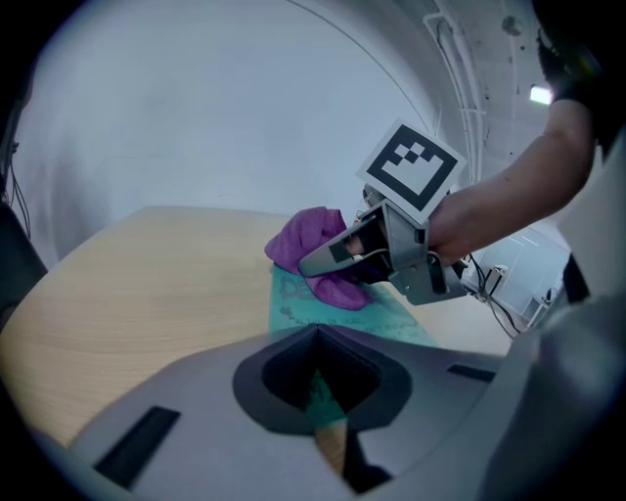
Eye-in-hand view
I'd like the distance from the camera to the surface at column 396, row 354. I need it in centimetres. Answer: 5.8 cm
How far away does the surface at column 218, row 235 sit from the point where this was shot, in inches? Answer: 13.7 in
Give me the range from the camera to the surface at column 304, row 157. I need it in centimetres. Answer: 74.8 cm
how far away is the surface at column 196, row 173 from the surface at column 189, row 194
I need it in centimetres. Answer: 10.0 cm
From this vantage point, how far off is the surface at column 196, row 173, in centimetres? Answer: 52.3 cm
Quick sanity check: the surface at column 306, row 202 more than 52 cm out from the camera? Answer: Yes
